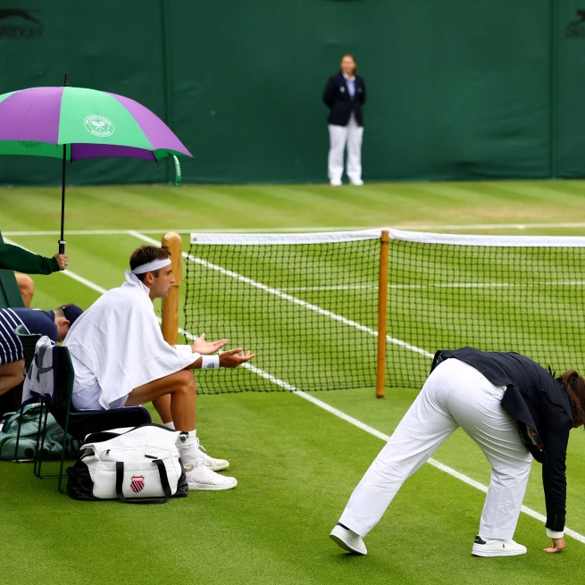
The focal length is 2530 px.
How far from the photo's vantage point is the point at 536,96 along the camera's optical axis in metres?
51.4

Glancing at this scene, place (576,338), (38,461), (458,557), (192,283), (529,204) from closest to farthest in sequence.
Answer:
(458,557) < (38,461) < (576,338) < (192,283) < (529,204)

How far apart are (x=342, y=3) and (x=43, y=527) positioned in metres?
36.0

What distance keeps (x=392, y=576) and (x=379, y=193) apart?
34898 mm

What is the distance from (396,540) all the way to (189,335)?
10.9m

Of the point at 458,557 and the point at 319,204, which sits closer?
the point at 458,557

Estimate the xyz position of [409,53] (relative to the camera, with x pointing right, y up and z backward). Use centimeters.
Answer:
(232, 476, -5018)

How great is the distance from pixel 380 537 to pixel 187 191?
112 ft

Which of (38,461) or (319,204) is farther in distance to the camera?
(319,204)

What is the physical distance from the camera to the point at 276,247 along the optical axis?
3556cm

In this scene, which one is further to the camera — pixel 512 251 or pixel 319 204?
pixel 319 204

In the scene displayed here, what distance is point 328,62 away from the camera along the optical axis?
49.8 m

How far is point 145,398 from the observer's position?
15.6 meters

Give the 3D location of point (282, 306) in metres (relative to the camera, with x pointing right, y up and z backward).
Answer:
(-0.11, -0.15, -27.34)

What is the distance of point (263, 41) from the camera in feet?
162

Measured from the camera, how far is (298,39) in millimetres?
49492

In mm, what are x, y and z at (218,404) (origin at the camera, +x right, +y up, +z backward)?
(-593, -894, -20220)

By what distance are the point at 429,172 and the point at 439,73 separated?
212cm

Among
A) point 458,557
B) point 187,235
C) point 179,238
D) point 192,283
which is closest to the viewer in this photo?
point 458,557

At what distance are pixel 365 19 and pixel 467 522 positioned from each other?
35553mm

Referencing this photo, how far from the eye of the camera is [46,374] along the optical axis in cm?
1534

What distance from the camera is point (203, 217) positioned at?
1628 inches

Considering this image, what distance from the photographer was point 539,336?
24939 millimetres
